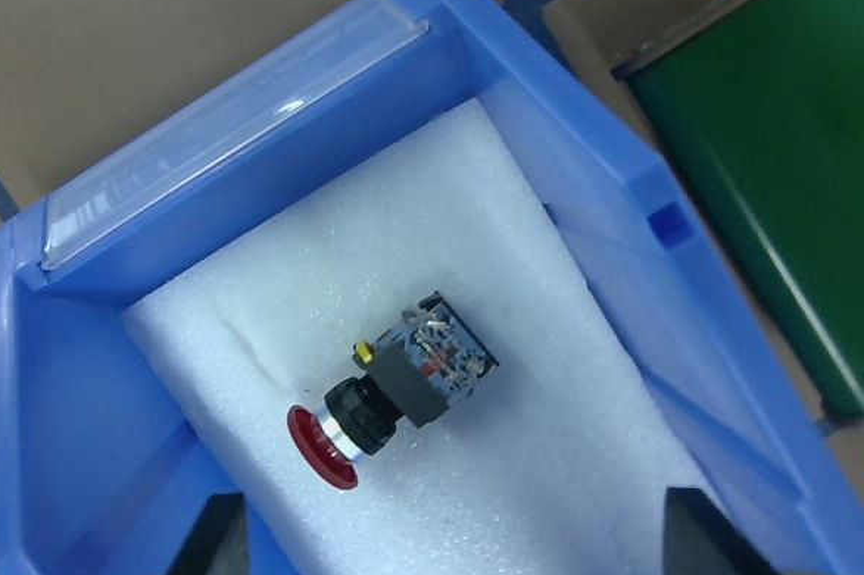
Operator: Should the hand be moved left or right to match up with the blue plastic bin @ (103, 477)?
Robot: From what I can see, left.
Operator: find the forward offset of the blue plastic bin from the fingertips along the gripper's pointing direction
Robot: Around 5.8 cm forward.
